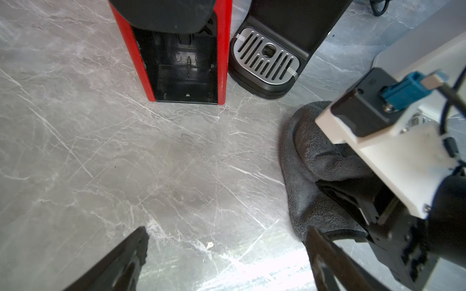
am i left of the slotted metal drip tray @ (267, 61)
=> yes
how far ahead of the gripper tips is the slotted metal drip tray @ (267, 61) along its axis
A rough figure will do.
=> Estimated 0.21 m.
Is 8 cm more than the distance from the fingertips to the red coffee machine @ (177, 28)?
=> no
